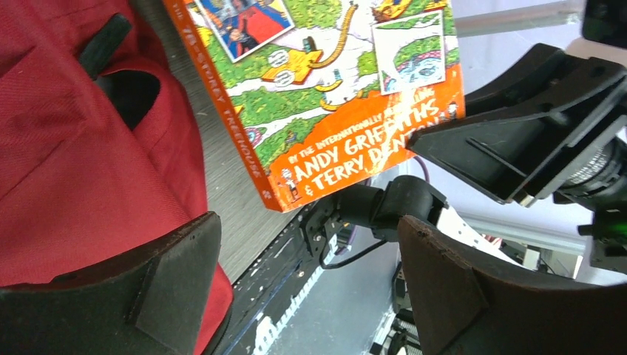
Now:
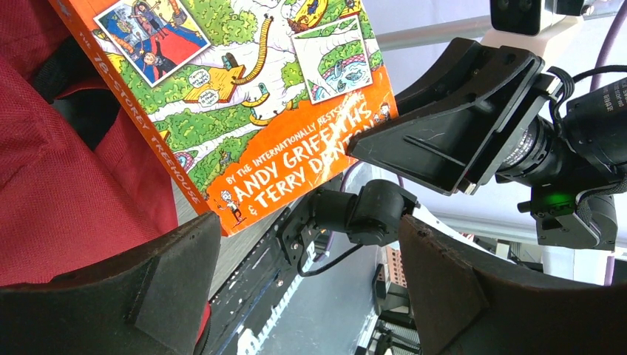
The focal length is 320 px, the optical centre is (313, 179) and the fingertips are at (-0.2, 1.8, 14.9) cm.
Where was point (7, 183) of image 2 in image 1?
[47, 157]
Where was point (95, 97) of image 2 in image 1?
[133, 79]
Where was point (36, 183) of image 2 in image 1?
[74, 159]
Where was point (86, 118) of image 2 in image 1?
[125, 99]
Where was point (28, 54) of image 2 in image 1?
[76, 29]
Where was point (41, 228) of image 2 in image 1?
[76, 204]
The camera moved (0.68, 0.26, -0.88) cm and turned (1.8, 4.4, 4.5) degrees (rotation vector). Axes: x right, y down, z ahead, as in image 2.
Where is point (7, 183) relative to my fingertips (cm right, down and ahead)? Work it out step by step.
Same point in image 1: (47, 157)
Lens distortion: small
With the camera's turn undone = (47, 157) rotated by (-1.8, -4.4, -4.5) degrees = (2, 189)
Disparity in y = 189 − 183 = 6 px, too small to triangulate
Depth by eye ≈ 14.7 cm
Right of the camera = (x − centre x) × depth ÷ focal length = (7 − 313) × 14.7 ÷ 320 = -14.1 cm
Down from the camera = (y − centre y) × depth ÷ focal length = (183 − 179) × 14.7 ÷ 320 = 0.2 cm
From the fingertips = (right, down, depth) − fingertips = (-14.1, 0.2, 14.7) − (-0.2, 1.8, 14.9) = (-13.9, -1.6, -0.2) cm
Between the fingers? no
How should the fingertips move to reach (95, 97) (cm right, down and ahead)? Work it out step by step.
Same point in image 1: (133, 79)
Lens distortion: small
With the camera's turn undone = (133, 79) rotated by (-1.8, -4.4, -4.5) degrees = (94, 101)
Disparity in y = 101 − 97 = 4 px, too small to triangulate
Depth by eye ≈ 18.1 cm
Right of the camera ≈ -12.5 cm
Down from the camera ≈ -4.7 cm
From the fingertips = (right, down, depth) − fingertips = (-12.5, -4.7, 18.1) − (-0.2, 1.8, 14.9) = (-12.3, -6.5, 3.2) cm
Between the fingers? no
